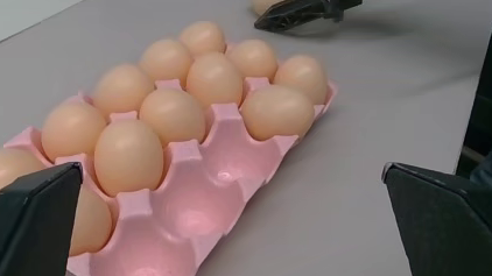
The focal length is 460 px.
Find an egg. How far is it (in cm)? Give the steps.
Position in the image: (128, 154)
Edges: (121, 120), (134, 190)
Size in the image = sqrt((134 - 121)^2 + (190 - 120)^2) = 71 px
Real size: about 3.9 cm
Distance from the camera = focal length * real size / size in the image = 460 * 3.9 / 71 = 25.3 cm
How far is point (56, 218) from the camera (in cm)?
8.7
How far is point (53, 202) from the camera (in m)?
0.084
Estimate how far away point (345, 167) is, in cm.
31.0
